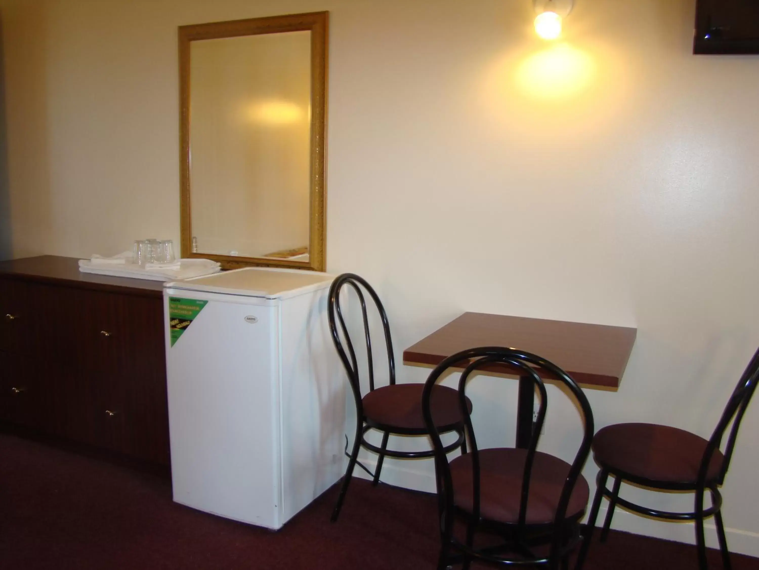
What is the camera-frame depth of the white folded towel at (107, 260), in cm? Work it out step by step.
Edges: (90, 260), (128, 256)
Real size across the view ≈ 17.8 cm
Size in pixels = √((128 − 90)² + (260 − 256)²) = 38 px
Focal length ≈ 610 px
Distance from the camera = focal length × real size / size in pixels = 610 × 17.8 / 38 = 285.7 cm
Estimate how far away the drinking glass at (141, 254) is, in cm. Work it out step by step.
Edges: (140, 239), (140, 265)
Real size across the view ≈ 11.6 cm
Size in pixels = 265 − 239 = 26 px
Distance from the camera = focal length × real size / size in pixels = 610 × 11.6 / 26 = 272.2 cm
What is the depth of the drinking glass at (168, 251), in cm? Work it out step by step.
Edges: (165, 239), (168, 262)
Real size across the view ≈ 10.9 cm
Size in pixels = √((168 − 165)² + (262 − 239)²) = 23 px
Distance from the camera = focal length × real size / size in pixels = 610 × 10.9 / 23 = 289.1 cm
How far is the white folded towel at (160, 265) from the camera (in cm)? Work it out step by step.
Edges: (145, 267), (180, 264)
Real size across the view ≈ 15.5 cm
Size in pixels = √((180 − 145)² + (267 − 264)²) = 35 px
Distance from the camera = focal length × real size / size in pixels = 610 × 15.5 / 35 = 270.1 cm
